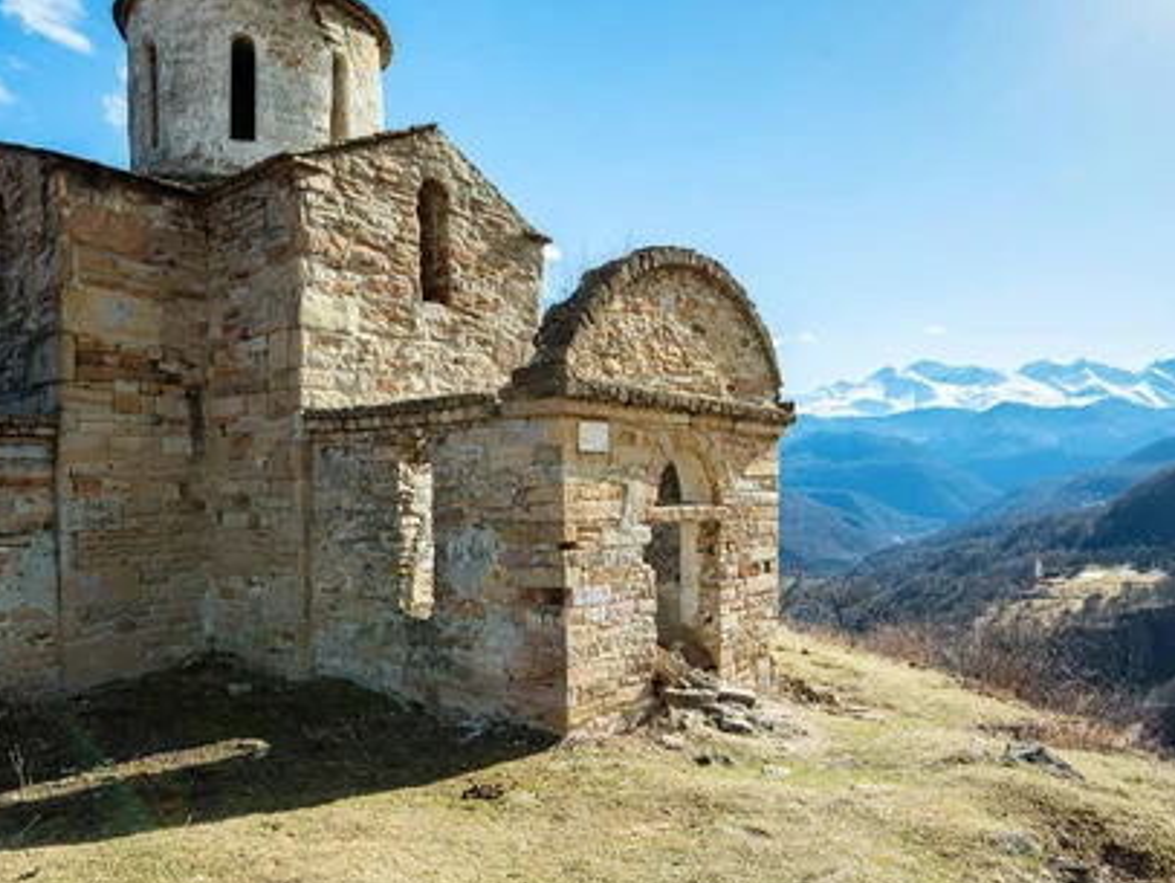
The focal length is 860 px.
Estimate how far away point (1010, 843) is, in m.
5.988
